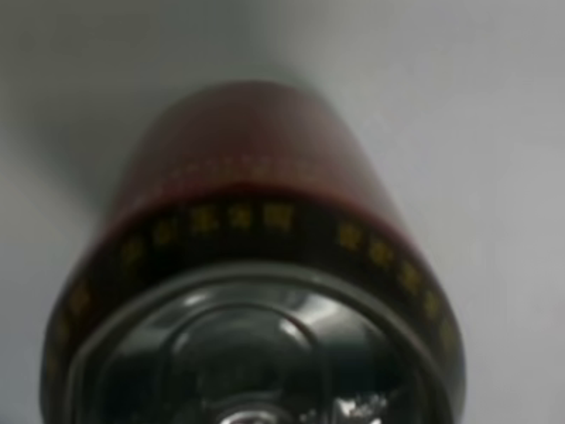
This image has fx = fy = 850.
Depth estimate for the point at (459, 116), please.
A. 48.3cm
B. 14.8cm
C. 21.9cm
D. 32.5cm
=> C
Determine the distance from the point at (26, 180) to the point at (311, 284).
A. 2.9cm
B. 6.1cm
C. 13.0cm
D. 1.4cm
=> C
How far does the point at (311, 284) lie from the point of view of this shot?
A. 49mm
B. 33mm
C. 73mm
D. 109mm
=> D
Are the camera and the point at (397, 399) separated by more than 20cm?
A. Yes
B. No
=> B
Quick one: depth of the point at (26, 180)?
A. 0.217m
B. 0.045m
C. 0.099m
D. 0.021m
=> A
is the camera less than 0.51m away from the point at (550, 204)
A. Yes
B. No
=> A
